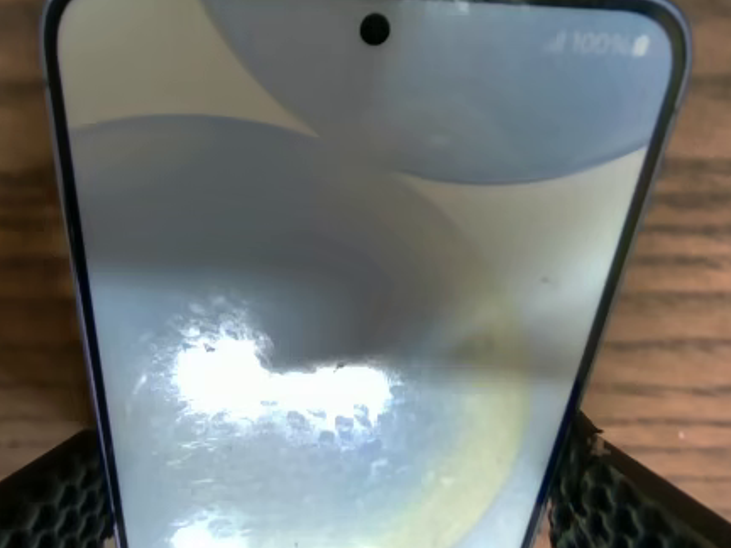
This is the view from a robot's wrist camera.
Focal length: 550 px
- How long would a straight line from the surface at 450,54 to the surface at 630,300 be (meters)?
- 0.05 m
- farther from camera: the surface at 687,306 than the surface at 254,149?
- Yes
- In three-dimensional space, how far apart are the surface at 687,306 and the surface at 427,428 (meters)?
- 0.05 m
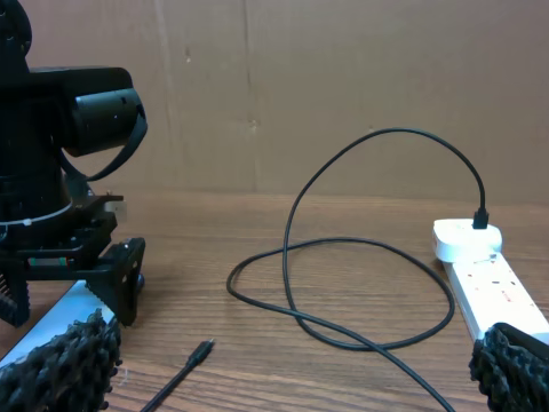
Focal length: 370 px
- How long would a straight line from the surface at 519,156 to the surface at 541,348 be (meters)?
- 0.57 m
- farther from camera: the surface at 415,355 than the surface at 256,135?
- No
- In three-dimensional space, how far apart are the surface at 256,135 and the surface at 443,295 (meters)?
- 0.38 m
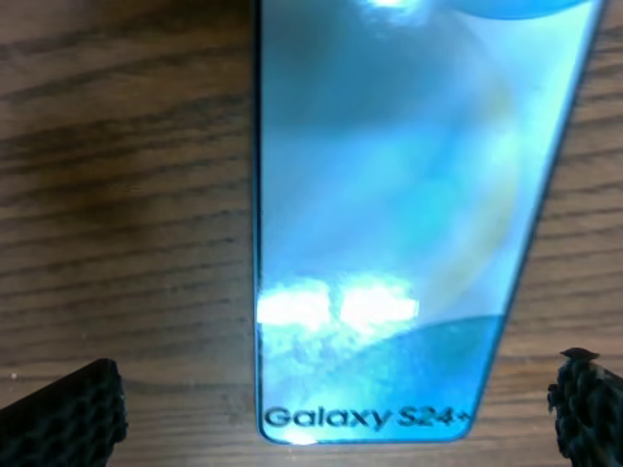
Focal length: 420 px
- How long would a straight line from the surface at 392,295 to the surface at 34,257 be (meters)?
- 0.10 m
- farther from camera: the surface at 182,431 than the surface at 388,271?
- Yes
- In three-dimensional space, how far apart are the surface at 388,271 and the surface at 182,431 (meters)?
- 0.10 m
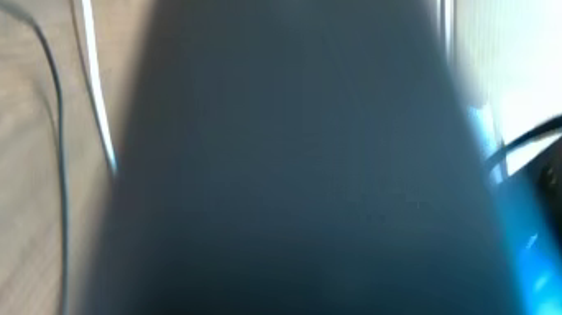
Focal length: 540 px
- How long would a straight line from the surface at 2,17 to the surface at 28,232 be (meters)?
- 0.17 m
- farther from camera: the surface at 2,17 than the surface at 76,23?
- No
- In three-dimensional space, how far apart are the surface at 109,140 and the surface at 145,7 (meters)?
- 0.25 m
